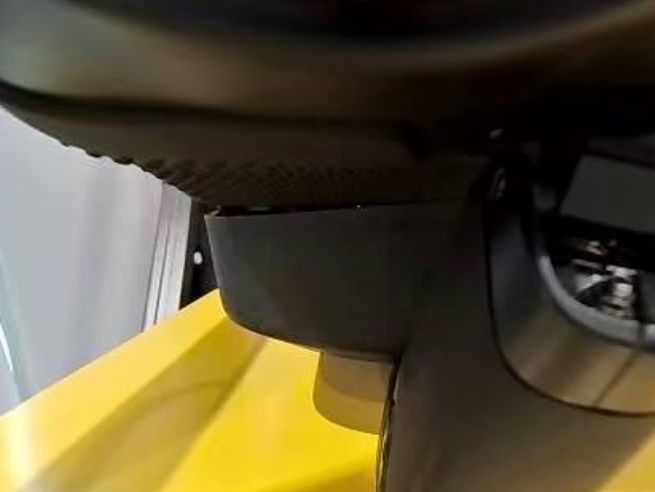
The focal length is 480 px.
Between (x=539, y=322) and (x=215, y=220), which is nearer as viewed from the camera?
(x=539, y=322)

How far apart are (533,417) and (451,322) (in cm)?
1.7

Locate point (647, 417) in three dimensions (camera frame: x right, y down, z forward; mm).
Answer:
(42, 22, 58)

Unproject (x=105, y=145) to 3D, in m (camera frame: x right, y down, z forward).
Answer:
(-0.028, -0.012, 0.065)

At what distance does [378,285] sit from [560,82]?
0.040m

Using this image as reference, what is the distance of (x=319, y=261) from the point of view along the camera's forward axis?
0.083 m

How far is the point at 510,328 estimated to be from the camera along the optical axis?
58 mm

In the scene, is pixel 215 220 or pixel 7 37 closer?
pixel 7 37

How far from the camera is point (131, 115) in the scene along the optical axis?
0.199 ft

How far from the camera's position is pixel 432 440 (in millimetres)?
73

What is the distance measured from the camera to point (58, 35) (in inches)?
2.15

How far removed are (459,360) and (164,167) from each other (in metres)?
0.049

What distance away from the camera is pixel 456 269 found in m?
0.067

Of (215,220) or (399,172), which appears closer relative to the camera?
(399,172)

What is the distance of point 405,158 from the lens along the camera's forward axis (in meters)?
0.063

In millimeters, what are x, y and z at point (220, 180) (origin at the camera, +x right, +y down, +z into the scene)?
(-16, -9, 76)

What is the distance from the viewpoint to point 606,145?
5.4 centimetres

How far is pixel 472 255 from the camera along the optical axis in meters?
0.063

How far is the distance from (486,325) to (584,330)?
0.041 ft

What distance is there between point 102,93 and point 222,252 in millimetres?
41
